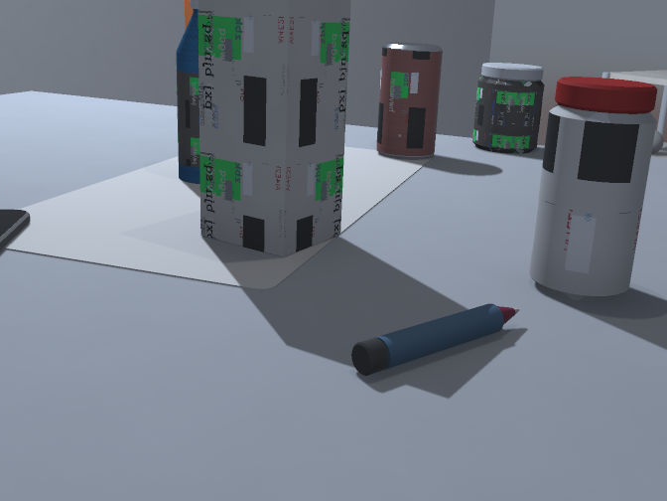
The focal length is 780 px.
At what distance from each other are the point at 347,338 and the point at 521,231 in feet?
0.84

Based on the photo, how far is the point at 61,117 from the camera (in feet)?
3.37

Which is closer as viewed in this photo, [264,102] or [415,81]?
[264,102]

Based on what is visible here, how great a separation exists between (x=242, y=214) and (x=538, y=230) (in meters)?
0.20

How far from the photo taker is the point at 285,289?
1.544ft

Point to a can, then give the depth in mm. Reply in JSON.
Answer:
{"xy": [409, 99], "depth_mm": 838}

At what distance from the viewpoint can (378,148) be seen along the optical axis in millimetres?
877

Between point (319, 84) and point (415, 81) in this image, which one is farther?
point (415, 81)

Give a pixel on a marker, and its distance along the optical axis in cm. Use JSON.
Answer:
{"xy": [429, 338], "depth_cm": 38.1}

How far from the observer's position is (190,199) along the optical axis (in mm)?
659

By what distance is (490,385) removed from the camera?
14.27 inches

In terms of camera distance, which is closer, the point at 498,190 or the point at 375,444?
the point at 375,444

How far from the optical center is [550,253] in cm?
46.9

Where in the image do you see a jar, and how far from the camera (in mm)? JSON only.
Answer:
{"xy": [508, 107], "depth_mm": 911}

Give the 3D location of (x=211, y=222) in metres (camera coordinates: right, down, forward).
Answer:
(-0.085, -0.020, 0.553)

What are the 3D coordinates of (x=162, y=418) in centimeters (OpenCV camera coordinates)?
(-7.0, 6.9, 32.5)

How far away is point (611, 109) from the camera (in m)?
0.43

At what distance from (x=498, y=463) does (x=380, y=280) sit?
204mm

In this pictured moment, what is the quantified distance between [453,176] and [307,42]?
0.33 m

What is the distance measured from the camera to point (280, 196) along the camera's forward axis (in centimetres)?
51.2
